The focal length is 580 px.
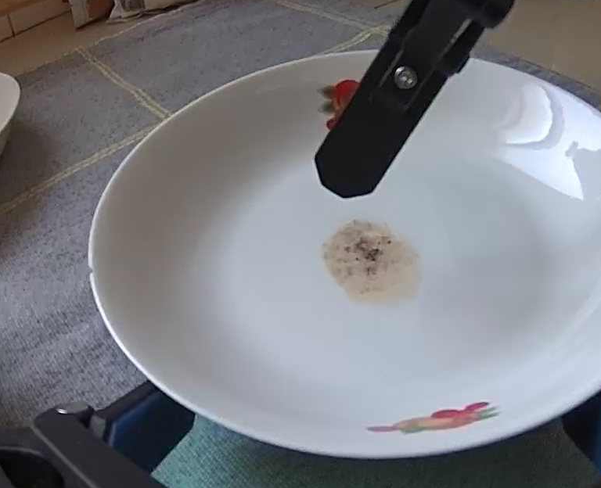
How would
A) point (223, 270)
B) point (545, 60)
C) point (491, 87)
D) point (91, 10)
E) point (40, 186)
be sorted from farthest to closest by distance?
point (91, 10)
point (545, 60)
point (40, 186)
point (491, 87)
point (223, 270)

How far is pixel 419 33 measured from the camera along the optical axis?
0.12 meters

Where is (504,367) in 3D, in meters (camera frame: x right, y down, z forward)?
(0.052, 0.033, 0.143)

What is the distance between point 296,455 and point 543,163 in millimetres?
127

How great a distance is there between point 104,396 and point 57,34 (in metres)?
0.38

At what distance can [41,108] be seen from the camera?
335 millimetres

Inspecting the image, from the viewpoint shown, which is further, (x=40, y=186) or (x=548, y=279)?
(x=40, y=186)

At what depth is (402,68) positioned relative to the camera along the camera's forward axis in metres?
0.13

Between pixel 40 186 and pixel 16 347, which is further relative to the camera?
pixel 40 186

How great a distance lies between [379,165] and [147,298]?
0.07 m

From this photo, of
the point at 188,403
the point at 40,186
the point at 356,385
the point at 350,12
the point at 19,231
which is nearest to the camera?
the point at 188,403

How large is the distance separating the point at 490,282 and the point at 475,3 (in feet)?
0.29

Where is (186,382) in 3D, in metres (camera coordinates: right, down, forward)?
(-0.026, 0.031, 0.126)

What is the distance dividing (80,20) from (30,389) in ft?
1.19

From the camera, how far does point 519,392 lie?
130 mm

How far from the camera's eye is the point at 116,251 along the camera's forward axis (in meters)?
0.16

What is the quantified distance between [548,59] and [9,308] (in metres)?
0.32

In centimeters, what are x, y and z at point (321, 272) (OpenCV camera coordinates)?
(0.6, 0.9, 17.9)

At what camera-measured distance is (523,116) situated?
0.644 feet

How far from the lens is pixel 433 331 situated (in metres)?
0.16

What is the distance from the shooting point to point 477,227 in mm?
186

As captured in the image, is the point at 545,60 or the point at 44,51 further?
the point at 44,51

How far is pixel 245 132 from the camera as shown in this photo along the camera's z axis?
21.5 cm
